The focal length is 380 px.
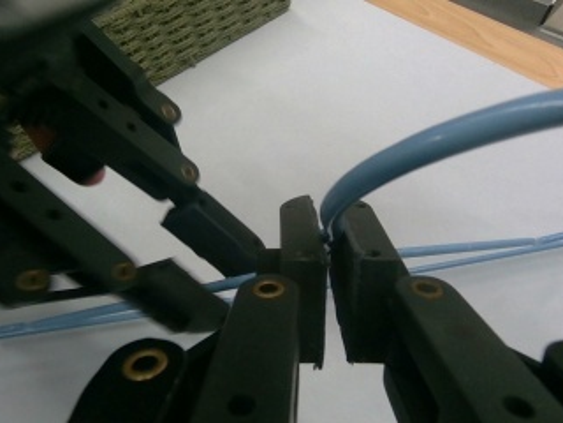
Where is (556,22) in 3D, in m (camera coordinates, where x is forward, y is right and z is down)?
(1.423, 1.044, -0.717)

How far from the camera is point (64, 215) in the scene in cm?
11.2

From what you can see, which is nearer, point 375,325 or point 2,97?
point 375,325

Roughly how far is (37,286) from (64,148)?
0.06 m

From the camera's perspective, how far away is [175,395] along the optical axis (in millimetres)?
52

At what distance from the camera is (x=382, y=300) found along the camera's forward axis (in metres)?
0.08

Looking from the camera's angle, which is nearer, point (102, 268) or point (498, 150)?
point (102, 268)

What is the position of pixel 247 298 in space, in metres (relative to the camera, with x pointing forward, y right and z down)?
(0.069, -0.006, 0.016)

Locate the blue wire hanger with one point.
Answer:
(460,129)

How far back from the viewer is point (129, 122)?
0.426 feet

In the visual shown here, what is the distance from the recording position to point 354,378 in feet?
0.71

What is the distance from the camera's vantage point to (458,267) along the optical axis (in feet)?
0.82

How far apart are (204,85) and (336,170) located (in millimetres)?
153

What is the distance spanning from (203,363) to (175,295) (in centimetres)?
6.6

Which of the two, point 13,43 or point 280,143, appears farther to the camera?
point 280,143

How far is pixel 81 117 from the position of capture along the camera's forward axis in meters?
0.12

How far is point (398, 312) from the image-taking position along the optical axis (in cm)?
6.9

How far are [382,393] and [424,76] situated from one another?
277 mm
